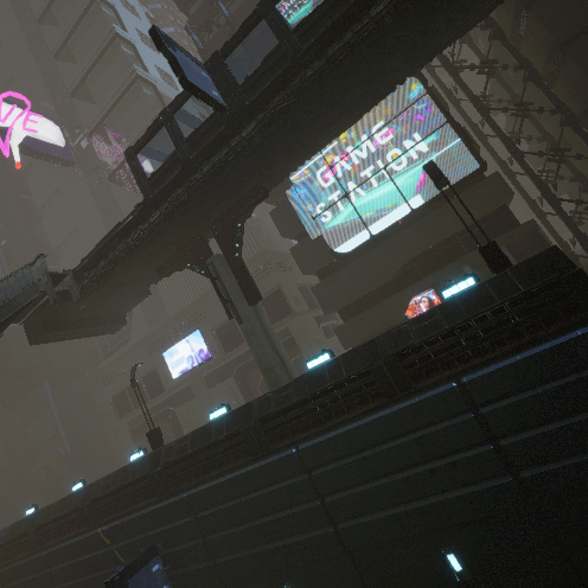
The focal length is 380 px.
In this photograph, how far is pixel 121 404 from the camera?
38956 mm

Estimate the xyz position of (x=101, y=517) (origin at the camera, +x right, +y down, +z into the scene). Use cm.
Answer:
(-1019, 1177, 1928)

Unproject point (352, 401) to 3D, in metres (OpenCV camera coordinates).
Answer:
(1.98, 3.71, 13.44)

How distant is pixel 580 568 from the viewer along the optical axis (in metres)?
10.8

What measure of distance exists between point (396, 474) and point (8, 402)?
48958mm

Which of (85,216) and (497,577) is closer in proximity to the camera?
(497,577)

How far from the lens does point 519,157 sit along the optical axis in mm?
20523

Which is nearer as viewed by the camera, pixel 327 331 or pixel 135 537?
pixel 135 537

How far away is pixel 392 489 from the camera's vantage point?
1242cm

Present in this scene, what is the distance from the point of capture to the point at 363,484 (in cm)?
1303

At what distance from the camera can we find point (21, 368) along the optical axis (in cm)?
4240

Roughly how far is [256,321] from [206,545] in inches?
384

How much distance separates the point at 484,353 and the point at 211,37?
30.3 meters

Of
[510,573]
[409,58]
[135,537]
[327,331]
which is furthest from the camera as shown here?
[327,331]

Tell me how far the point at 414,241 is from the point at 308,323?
11.9 metres

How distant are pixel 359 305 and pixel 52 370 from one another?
1541 inches

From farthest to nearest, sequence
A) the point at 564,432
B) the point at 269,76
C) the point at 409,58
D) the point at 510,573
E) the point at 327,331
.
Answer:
the point at 327,331
the point at 409,58
the point at 269,76
the point at 510,573
the point at 564,432

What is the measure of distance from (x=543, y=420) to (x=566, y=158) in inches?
752

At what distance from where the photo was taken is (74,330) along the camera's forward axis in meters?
21.9

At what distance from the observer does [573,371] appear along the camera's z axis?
10.7 metres

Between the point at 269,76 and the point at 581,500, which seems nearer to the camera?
the point at 581,500

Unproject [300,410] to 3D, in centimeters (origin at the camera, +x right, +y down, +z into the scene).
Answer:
(19, 435, 1428)

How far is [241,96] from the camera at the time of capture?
14999 millimetres
